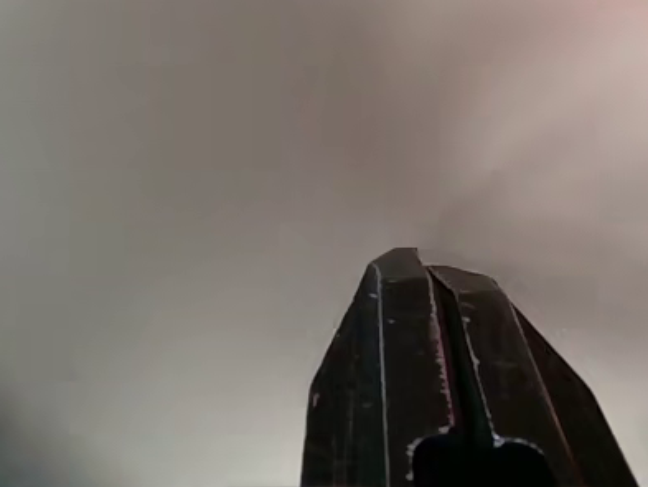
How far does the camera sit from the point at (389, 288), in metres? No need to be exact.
0.08 metres
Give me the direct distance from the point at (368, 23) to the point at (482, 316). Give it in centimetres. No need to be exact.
6 centimetres
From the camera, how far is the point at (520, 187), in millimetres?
102 millimetres
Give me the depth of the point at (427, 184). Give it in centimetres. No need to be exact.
10 centimetres
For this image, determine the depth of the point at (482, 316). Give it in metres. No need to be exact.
0.07 metres
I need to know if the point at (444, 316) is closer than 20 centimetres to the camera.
yes
